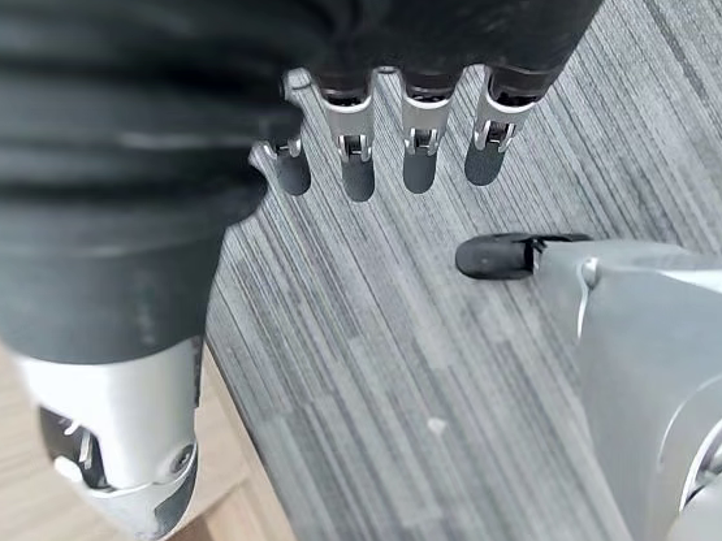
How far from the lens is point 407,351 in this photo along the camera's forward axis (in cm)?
63.2

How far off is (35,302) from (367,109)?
0.385 ft

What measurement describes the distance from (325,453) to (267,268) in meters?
0.326

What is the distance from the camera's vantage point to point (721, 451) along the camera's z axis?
127mm

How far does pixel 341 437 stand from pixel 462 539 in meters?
0.233

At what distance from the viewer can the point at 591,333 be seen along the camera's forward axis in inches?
10.33

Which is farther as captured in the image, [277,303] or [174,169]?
[277,303]

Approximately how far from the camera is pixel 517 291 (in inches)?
23.12

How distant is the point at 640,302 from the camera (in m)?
0.237

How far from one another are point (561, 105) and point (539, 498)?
545 mm

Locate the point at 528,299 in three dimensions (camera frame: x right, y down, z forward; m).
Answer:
(0.233, 0.041, 0.583)

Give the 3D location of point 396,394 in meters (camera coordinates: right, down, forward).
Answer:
(0.054, 0.195, 0.640)

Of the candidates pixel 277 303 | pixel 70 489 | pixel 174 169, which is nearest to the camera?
pixel 174 169

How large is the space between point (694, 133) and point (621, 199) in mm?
110

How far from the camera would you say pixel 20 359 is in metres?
0.058

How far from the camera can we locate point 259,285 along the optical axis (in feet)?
2.286

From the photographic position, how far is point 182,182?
5.3 cm

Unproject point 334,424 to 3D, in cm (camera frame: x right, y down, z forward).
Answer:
(-4.4, 25.5, 66.9)

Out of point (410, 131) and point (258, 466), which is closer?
point (410, 131)

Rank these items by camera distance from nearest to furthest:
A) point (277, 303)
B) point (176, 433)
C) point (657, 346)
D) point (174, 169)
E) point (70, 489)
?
point (174, 169) → point (176, 433) → point (657, 346) → point (70, 489) → point (277, 303)

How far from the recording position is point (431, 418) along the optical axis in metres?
0.626

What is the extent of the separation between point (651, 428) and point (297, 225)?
1.882ft

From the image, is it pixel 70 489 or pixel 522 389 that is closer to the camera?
pixel 70 489
